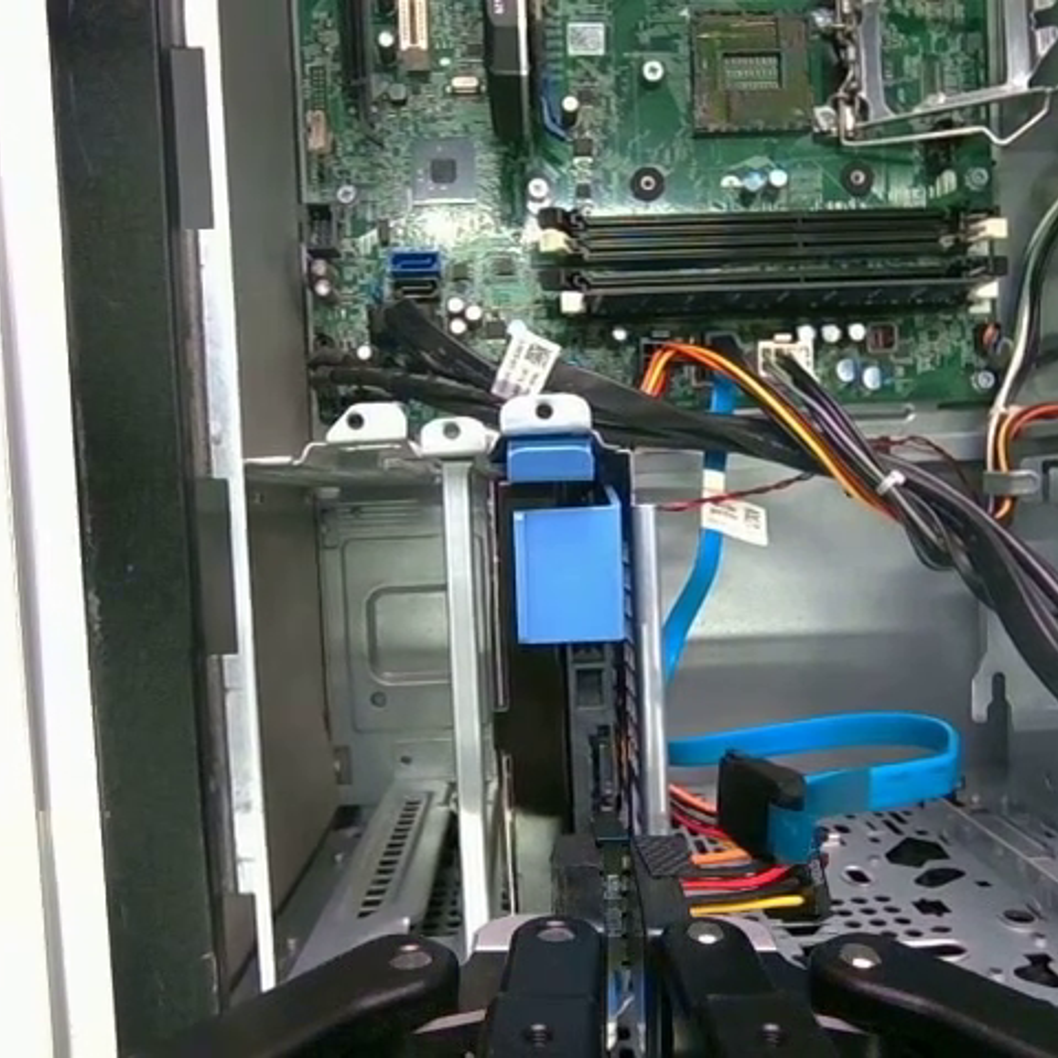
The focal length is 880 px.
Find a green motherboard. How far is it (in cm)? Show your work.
Position in the image: (655, 111)
Edge pixels: (305, 189), (993, 205)
Size in the image = √((993 - 305)² + (205 - 189)²) = 688 px
Real size ≈ 24.3 cm
Depth = focal length · real size / size in the image = 880 · 24.3 / 688 = 31.1 cm
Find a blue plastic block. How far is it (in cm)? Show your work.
Position in the image: (567, 545)
Edge pixels: (567, 507), (571, 641)
Size in the image = √((571 - 567)² + (641 - 507)²) = 134 px
Real size ≈ 2.6 cm
Depth = focal length · real size / size in the image = 880 · 2.6 / 134 = 17.1 cm
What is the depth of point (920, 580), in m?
0.334
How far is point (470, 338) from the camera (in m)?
0.305
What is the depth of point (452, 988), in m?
0.105
